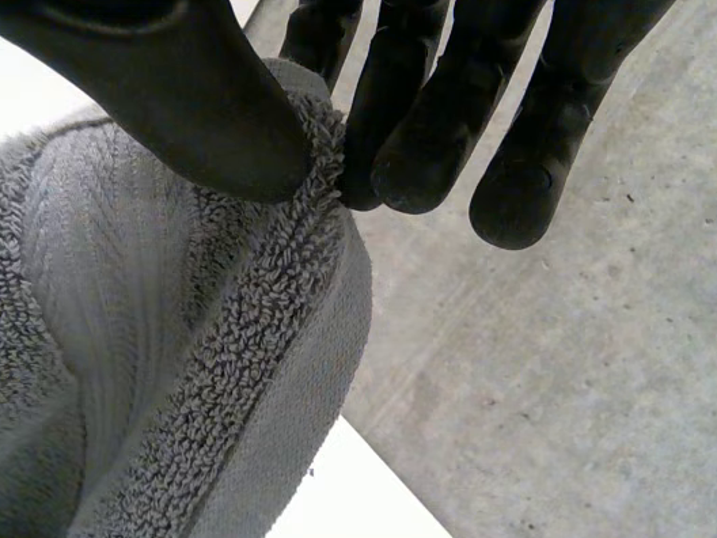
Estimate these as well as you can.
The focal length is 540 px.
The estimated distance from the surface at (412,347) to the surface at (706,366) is 31.3 cm.
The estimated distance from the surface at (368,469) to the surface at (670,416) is 33.3 cm.
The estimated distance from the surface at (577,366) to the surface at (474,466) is 16.8 cm.
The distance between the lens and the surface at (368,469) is 65.9 cm.
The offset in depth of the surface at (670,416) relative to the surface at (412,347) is -14.4 cm.
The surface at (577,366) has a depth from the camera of 59.1 cm.
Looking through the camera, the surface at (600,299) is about 58.4 cm away.
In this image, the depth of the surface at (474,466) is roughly 63.7 cm.
